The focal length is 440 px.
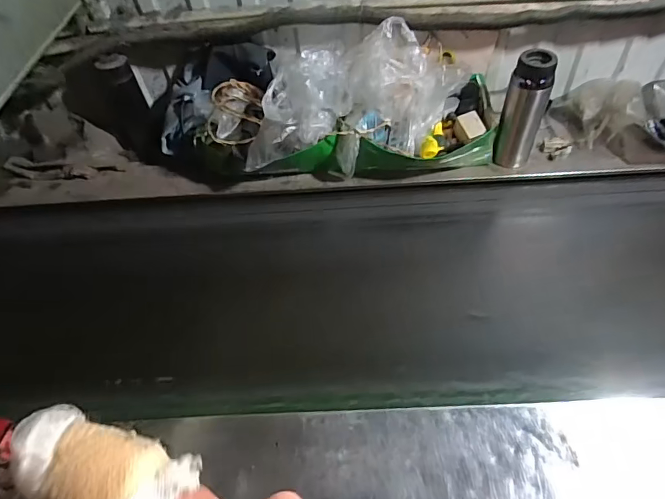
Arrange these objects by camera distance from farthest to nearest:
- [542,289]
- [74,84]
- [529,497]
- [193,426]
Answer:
[74,84]
[542,289]
[193,426]
[529,497]

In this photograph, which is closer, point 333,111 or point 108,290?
point 333,111

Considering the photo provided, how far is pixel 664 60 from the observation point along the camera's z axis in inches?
35.67

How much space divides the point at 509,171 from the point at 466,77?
0.737 feet

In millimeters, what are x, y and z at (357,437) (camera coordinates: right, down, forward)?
(36, 267, 616)

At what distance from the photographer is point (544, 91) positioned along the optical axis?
79.4 cm

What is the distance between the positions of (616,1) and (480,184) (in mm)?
409

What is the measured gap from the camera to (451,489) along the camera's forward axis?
575 millimetres

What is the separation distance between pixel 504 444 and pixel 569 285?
1.141 feet

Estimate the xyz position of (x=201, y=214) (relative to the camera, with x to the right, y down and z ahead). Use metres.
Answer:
(-0.301, -0.080, 1.011)

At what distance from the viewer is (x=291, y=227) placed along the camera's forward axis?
1.08 metres

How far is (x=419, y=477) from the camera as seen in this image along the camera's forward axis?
0.59 meters

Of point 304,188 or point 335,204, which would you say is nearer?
point 304,188

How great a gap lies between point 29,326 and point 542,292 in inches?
39.78

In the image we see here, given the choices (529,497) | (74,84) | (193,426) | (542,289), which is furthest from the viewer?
(74,84)

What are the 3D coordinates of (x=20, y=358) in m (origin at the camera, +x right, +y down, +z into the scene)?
(-0.620, 0.216, 0.876)

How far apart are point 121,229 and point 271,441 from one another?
626mm

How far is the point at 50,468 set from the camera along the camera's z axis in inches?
5.06

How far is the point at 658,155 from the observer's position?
0.89 metres

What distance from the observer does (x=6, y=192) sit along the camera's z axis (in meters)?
1.03

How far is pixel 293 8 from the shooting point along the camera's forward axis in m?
0.80

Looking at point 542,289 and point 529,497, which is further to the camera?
point 542,289

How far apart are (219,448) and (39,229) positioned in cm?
67.5
